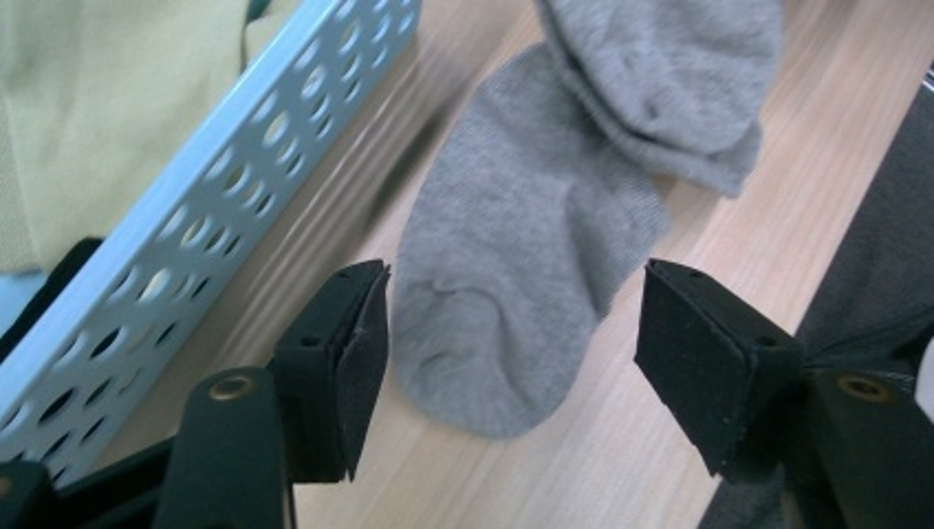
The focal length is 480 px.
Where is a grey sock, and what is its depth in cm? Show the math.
Position in the image: (540, 217)
Endpoints: (421, 192), (609, 303)
Apparent size = √((609 - 421)² + (303 - 192)²) = 218 px
Real size ≈ 7.4 cm
Distance = focal length · real size / apparent size = 480 · 7.4 / 218 = 16.3 cm
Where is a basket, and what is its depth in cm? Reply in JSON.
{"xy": [82, 369], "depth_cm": 9.1}
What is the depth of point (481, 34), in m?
0.184
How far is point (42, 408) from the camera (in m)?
0.085
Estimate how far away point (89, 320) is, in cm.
8.0
